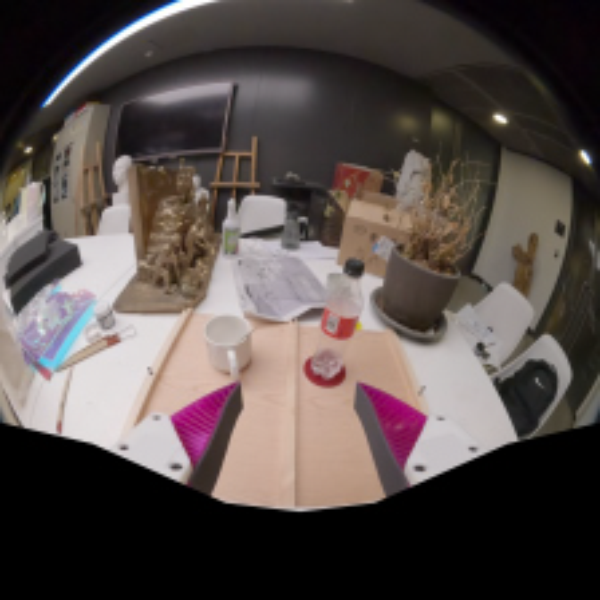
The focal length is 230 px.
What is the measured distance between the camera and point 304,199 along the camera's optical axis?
89.72 inches

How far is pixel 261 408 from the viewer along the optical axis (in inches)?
14.79

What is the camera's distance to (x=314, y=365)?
43.4 centimetres

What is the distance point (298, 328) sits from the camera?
0.579 metres

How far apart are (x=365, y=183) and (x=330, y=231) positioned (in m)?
0.962

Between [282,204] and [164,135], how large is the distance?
168.5cm

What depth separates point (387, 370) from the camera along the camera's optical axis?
1.604 ft

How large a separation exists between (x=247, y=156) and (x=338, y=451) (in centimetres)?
251.4

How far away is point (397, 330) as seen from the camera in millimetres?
615

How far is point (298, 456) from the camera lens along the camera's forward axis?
307 millimetres

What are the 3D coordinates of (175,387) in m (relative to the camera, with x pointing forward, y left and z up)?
(0.372, 0.238, -0.167)

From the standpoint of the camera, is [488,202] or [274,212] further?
[488,202]

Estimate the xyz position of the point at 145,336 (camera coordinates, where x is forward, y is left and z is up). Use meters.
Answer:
(0.465, 0.372, -0.090)

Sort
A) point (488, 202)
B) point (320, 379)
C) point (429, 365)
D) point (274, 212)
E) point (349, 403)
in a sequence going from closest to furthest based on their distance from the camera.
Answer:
point (349, 403) < point (320, 379) < point (429, 365) < point (274, 212) < point (488, 202)

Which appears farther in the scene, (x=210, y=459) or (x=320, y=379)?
(x=320, y=379)

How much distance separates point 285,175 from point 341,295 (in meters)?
2.270

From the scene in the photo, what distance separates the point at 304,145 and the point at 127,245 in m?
1.954

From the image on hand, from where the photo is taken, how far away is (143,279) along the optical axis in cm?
58.8

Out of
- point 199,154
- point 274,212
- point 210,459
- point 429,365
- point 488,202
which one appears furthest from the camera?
point 488,202

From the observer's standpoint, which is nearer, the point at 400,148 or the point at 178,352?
the point at 178,352

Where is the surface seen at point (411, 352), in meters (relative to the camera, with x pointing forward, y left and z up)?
(0.551, -0.285, -0.139)

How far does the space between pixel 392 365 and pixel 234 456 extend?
39.3 centimetres

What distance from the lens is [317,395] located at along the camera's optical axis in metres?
0.418
